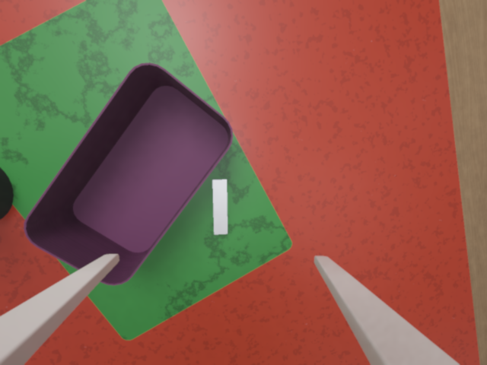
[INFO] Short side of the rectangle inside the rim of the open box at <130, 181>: 0.11 metres
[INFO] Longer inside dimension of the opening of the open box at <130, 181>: 0.21 metres
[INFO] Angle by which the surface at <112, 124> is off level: 90°
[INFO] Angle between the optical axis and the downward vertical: 11°
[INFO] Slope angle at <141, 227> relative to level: 0°
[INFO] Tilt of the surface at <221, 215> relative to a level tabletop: 0°
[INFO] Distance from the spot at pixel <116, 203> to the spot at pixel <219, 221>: 0.13 metres
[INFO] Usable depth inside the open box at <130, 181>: 0.07 metres
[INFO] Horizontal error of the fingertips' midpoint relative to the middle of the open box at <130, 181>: 0.09 metres
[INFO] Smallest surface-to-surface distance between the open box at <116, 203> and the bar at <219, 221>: 0.01 metres
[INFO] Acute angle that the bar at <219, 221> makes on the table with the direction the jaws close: 89°
